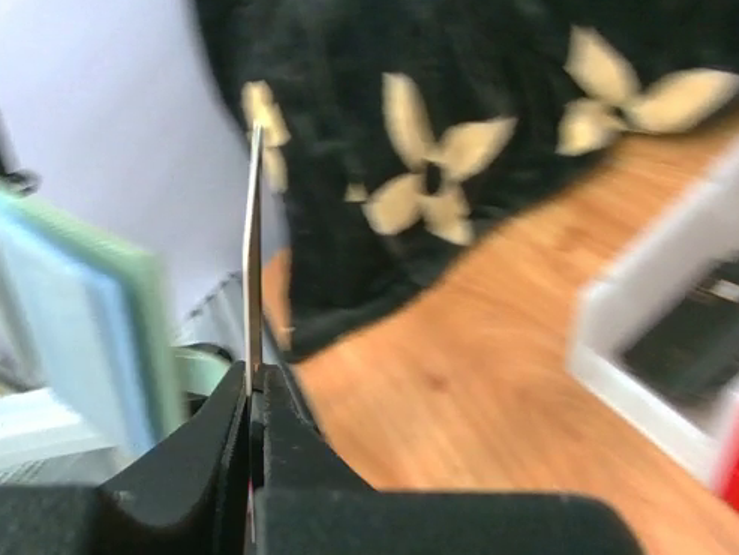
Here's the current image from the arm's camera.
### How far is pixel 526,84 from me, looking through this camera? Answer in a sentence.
Measured from the camera, pixel 526,84 is 55.1 cm away.

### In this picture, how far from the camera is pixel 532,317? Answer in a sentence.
The camera is separated from pixel 532,317 by 54.9 cm.

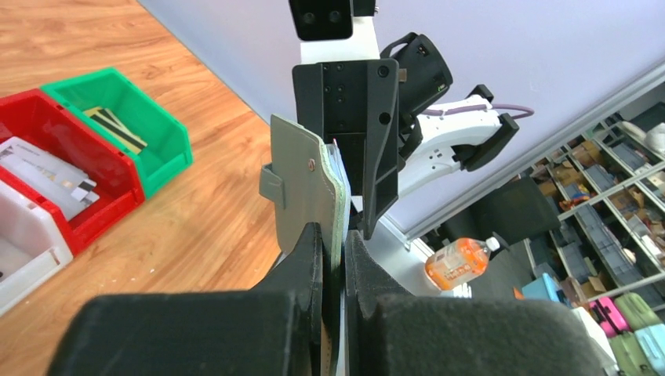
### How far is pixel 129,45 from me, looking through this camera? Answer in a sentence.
Measured from the camera, pixel 129,45 is 67.9 cm away.

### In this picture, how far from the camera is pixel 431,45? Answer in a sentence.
The camera is separated from pixel 431,45 by 30.0 cm.

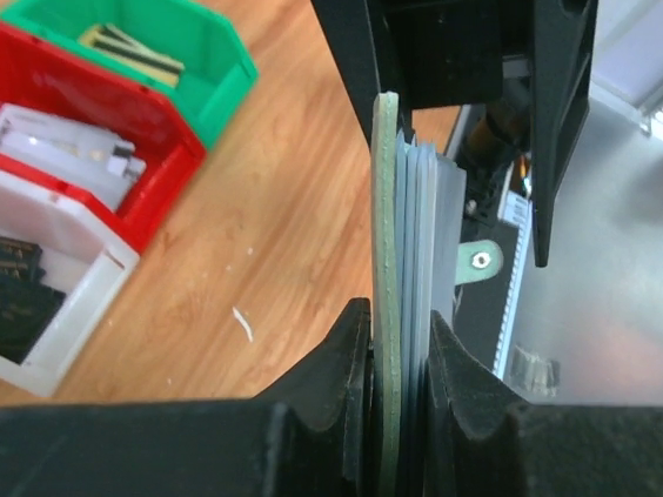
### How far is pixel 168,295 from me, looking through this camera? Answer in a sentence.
Measured from the camera, pixel 168,295 is 45.0 cm away.

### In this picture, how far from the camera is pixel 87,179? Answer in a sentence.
The camera is separated from pixel 87,179 by 45.8 cm.

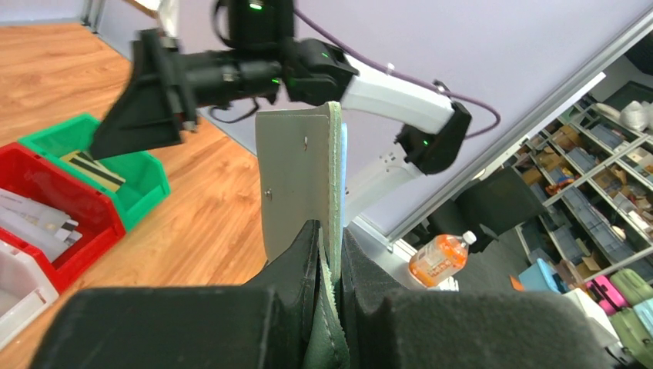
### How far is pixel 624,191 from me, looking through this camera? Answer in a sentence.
Measured from the camera, pixel 624,191 is 411.4 cm away.

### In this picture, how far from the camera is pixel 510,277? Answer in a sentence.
The camera is separated from pixel 510,277 by 375.4 cm.

